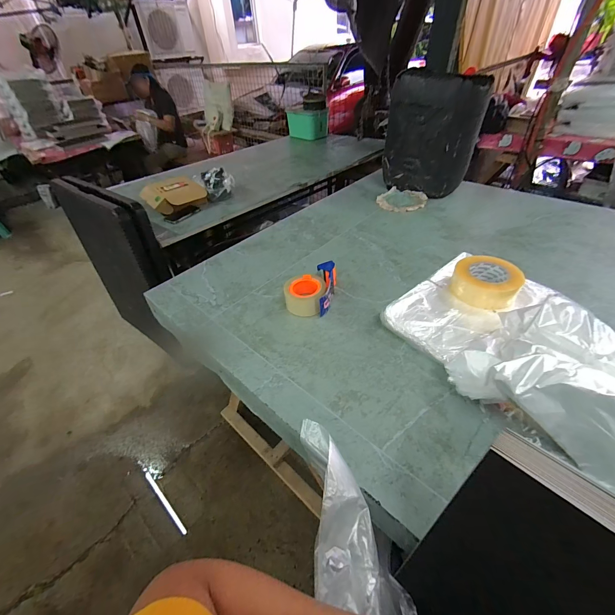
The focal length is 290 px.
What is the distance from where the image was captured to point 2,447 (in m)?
1.466

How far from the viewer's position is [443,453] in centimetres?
45.3

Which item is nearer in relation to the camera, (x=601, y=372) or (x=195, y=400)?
(x=601, y=372)

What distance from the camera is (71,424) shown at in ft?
4.914

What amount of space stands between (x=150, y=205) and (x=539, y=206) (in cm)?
162.0

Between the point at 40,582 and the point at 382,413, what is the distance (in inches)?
59.56

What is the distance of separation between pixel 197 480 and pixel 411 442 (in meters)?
1.166

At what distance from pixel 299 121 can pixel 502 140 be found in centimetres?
156.5

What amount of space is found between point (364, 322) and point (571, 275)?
0.545 metres

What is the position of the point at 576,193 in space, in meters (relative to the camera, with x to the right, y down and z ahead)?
(1.677, -0.714, 1.837)

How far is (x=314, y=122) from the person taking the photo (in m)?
2.440

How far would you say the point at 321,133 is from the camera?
2.486m

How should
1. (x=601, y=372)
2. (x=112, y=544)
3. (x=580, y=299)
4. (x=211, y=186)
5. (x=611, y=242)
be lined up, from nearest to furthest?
1. (x=601, y=372)
2. (x=580, y=299)
3. (x=611, y=242)
4. (x=112, y=544)
5. (x=211, y=186)

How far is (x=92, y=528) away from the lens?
1186mm

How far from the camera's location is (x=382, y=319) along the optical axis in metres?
0.635

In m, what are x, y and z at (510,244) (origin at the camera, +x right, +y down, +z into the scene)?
(0.598, -0.186, 0.865)

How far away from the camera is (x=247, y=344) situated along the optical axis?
0.643 m

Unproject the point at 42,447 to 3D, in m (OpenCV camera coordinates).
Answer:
(-1.307, 0.690, 1.453)

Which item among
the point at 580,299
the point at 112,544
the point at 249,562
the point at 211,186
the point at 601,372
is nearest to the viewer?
the point at 601,372

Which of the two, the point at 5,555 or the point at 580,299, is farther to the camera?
the point at 5,555

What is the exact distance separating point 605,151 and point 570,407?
1841mm

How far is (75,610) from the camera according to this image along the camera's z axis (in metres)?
1.044

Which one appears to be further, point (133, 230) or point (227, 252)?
point (133, 230)
